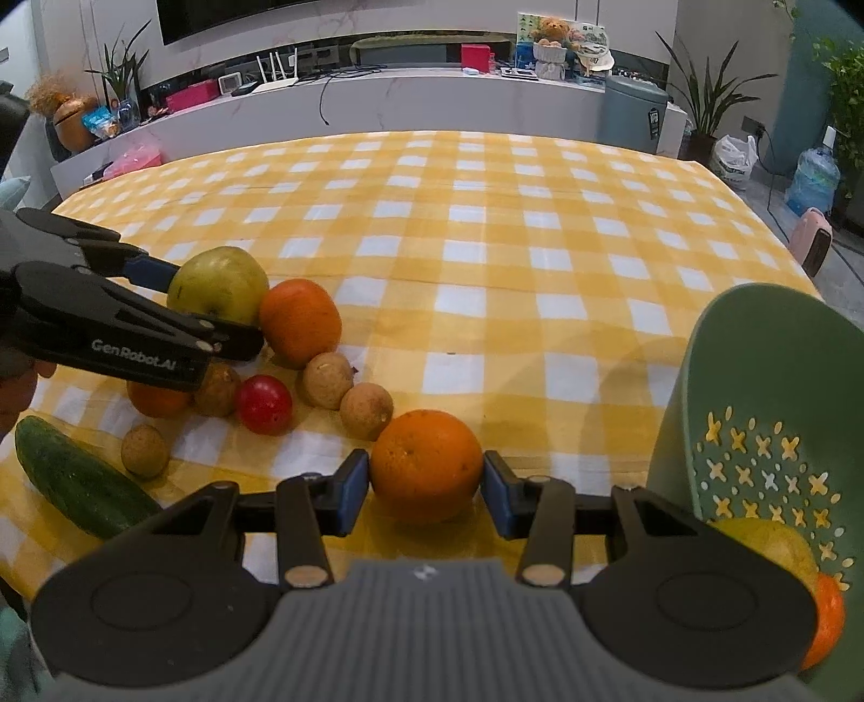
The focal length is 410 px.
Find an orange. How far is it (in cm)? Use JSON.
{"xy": [427, 459], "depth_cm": 13.2}
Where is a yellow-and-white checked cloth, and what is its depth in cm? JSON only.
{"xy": [523, 286], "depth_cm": 25.5}
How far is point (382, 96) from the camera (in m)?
1.369
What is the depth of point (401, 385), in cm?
20.6
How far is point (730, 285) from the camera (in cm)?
26.2
